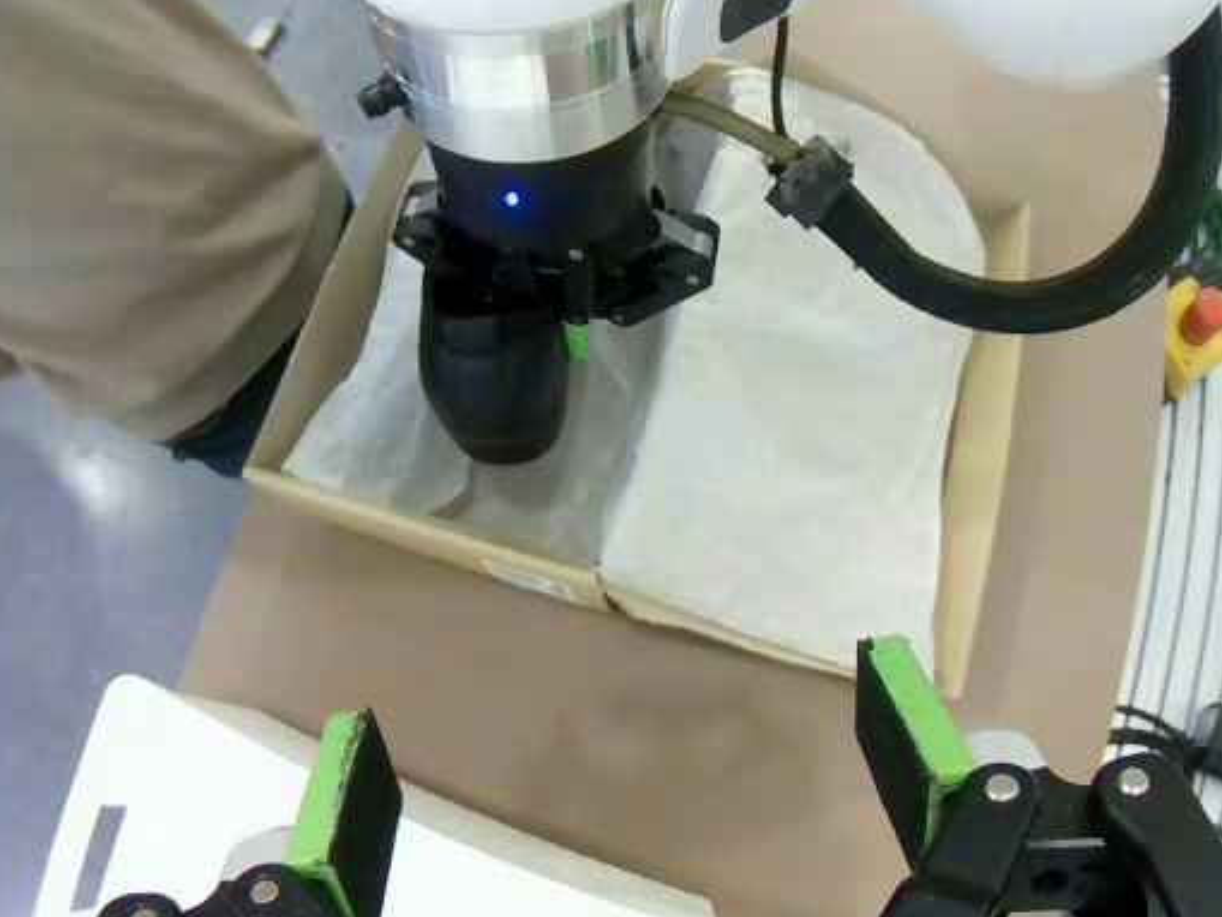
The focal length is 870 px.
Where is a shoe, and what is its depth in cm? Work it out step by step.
Pixel: (493, 358)
Edges: (421, 369), (567, 369)
Size in pixels = 567 − 421 = 146 px
Physical size ≈ 6.6 cm
Distance from the camera = focal length × physical size / size in pixels = 870 × 6.6 / 146 = 39.3 cm
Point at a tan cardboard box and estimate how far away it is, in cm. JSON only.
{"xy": [327, 351], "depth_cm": 52.1}
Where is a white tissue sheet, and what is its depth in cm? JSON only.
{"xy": [776, 514], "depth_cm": 45.4}
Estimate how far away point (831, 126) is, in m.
0.500
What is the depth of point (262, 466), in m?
0.482
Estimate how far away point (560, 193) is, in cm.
25.4
